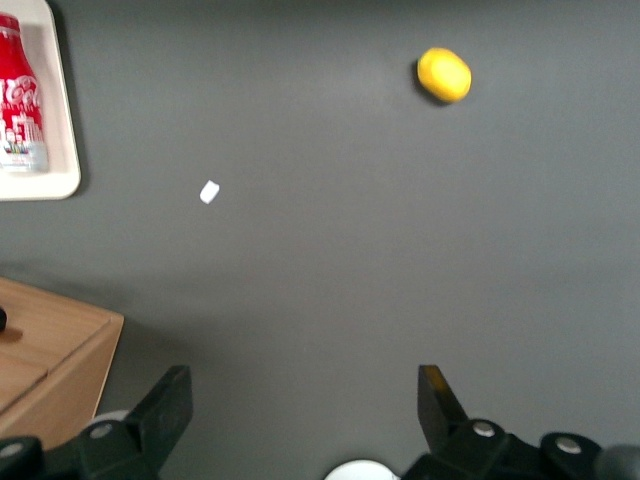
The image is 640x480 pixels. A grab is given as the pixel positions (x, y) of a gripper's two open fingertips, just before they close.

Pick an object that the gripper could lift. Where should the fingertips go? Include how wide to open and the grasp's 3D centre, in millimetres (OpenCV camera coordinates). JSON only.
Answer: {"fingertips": [[424, 103], [454, 49]], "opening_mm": 82, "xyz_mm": [161, -230, 537]}

